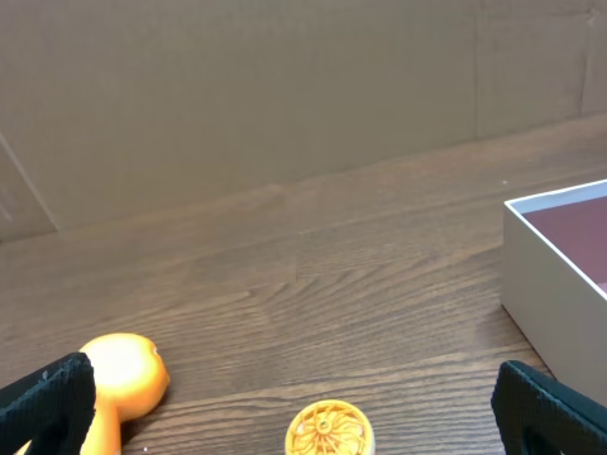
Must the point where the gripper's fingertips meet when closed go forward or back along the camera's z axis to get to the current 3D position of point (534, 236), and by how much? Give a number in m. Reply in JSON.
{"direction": "forward", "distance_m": 0.154}

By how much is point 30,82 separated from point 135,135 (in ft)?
0.473

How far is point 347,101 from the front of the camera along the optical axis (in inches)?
22.01

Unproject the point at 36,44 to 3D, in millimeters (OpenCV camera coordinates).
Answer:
(-336, -229, 507)

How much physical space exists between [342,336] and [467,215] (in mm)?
205

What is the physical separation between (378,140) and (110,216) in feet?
1.395

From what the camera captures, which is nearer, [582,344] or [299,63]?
[582,344]

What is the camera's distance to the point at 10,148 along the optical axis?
22.74 inches

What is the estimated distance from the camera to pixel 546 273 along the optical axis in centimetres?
24.5

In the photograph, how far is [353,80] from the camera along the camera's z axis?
54.5cm

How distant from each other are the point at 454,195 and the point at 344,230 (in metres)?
0.137

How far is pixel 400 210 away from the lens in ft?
1.552

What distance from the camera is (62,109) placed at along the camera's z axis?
0.550 metres

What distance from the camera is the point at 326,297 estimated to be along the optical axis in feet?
1.221

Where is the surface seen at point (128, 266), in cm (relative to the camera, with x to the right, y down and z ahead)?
(-21.5, 4.7, 50.0)

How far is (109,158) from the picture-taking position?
1.928 feet

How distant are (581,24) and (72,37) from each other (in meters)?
0.641

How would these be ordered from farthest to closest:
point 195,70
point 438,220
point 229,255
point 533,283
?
point 195,70 → point 229,255 → point 438,220 → point 533,283

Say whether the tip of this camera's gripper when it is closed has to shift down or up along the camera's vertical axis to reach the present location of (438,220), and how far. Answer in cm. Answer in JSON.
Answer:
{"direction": "up", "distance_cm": 4.1}

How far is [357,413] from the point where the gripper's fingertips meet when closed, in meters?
0.168

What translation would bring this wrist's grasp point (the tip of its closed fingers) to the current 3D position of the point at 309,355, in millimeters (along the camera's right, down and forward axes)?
(7, 65, 223)

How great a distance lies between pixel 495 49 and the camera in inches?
20.97

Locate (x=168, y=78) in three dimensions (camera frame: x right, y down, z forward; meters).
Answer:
(-0.176, -0.195, 0.534)

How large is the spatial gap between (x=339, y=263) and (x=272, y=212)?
0.156 meters

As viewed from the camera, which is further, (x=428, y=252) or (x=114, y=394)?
(x=428, y=252)

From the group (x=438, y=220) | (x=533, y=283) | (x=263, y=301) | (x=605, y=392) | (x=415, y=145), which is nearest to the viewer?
(x=605, y=392)

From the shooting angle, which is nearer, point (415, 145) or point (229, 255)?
point (229, 255)
